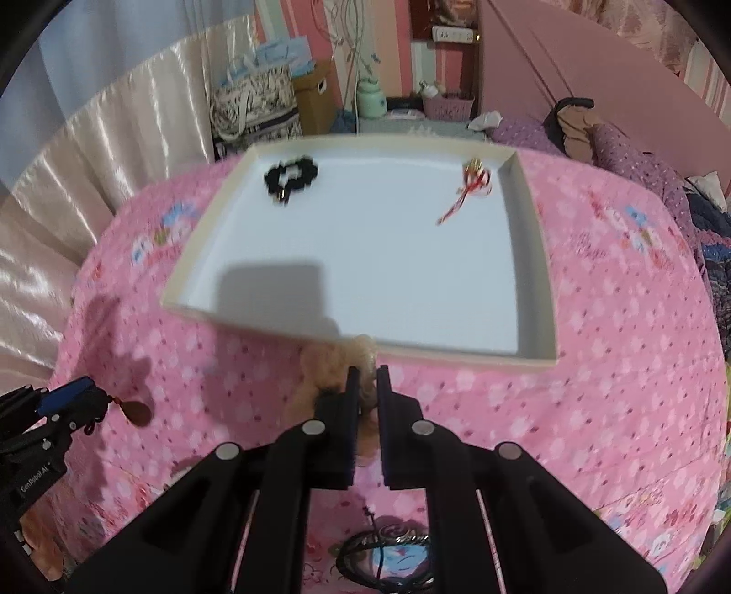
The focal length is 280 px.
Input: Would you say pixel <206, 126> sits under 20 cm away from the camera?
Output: no
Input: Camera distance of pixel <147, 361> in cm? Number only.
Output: 22.2
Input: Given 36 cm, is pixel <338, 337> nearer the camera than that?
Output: yes
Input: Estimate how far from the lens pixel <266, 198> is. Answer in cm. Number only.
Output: 29.9
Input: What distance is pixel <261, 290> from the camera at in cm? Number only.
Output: 24.4
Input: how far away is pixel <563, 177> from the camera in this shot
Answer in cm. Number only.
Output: 26.2
